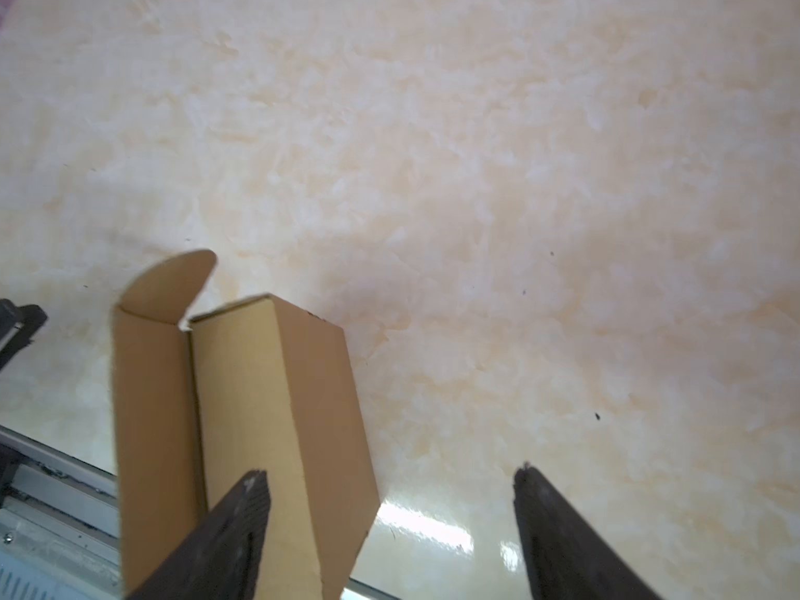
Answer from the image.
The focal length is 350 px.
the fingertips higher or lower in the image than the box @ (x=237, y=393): lower
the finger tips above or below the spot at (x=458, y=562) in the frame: above
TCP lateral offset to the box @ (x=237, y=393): 3 inches to the left
